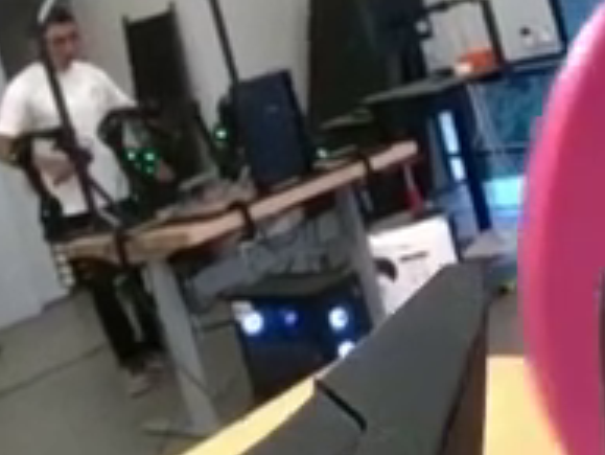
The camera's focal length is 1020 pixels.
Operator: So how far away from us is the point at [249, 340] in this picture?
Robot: 3.68 m.
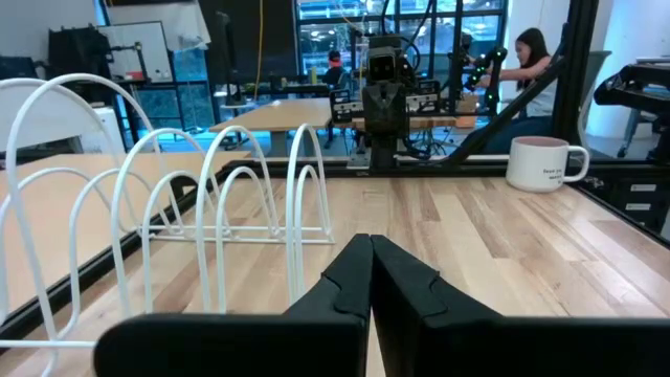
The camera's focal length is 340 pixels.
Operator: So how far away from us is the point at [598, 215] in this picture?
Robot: 0.48 m.
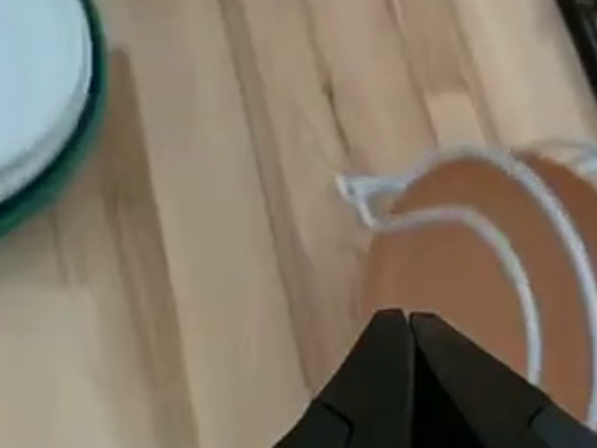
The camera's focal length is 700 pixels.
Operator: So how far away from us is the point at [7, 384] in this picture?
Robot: 0.37 m.
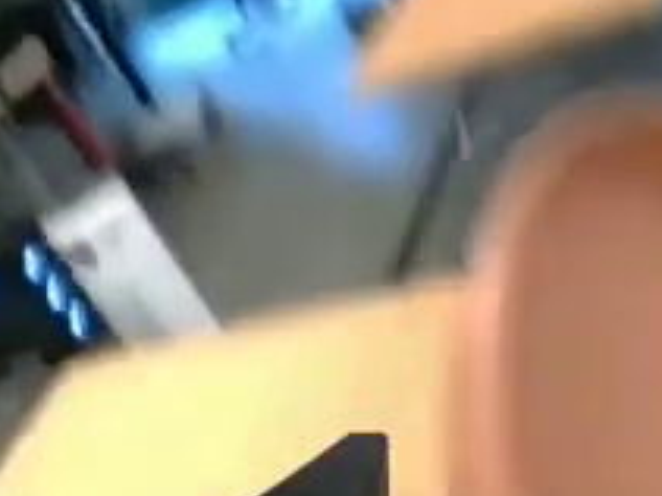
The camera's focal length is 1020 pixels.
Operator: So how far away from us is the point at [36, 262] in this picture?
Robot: 3.38 m.
